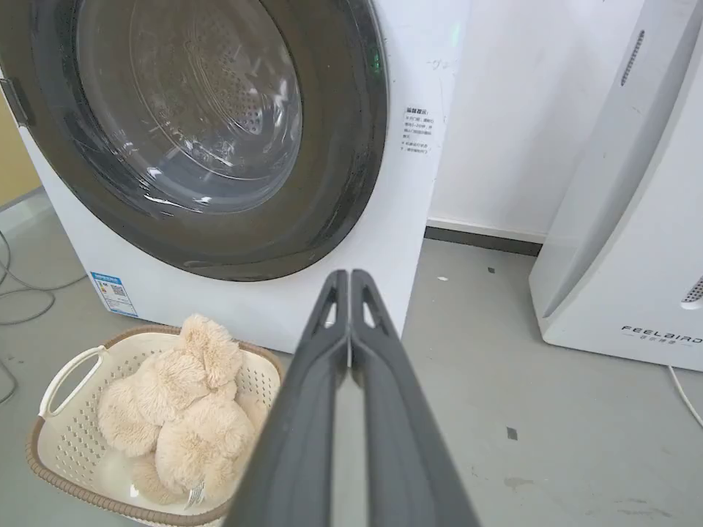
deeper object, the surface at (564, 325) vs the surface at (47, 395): The surface at (564, 325)
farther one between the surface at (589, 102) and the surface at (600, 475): The surface at (589, 102)
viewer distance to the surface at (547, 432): 61.9 centimeters
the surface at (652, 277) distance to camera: 58.9 centimeters
